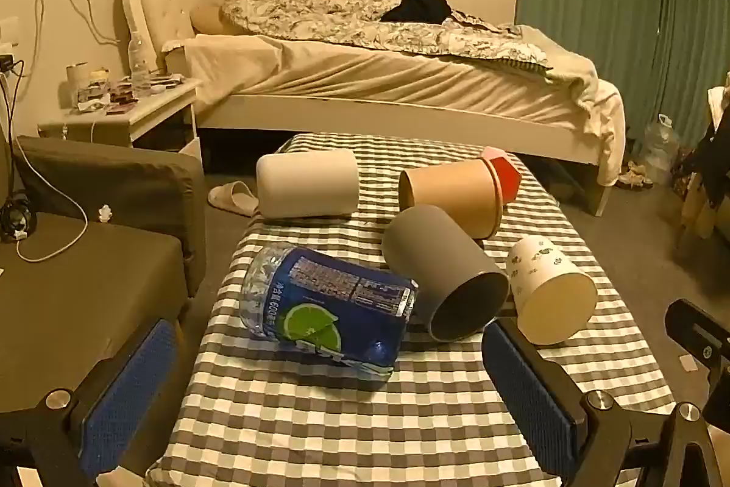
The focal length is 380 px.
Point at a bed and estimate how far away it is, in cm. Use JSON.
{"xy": [390, 71], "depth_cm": 126.2}
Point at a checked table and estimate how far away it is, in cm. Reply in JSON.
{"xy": [342, 437], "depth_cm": 19.9}
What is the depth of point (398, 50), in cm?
126.7
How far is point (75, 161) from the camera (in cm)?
70.2
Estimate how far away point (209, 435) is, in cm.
19.3
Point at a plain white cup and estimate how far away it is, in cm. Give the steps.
Location: (308, 184)
Opposite edges: (257, 187), (359, 182)
Size in pixels = sqrt((359 - 257)^2 + (187 - 182)^2) = 102 px
Actual size: about 10.2 cm
Depth = focal length * actual size / size in pixels = 380 * 10.2 / 102 = 38.0 cm
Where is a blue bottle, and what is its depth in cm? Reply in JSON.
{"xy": [329, 312], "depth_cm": 21.9}
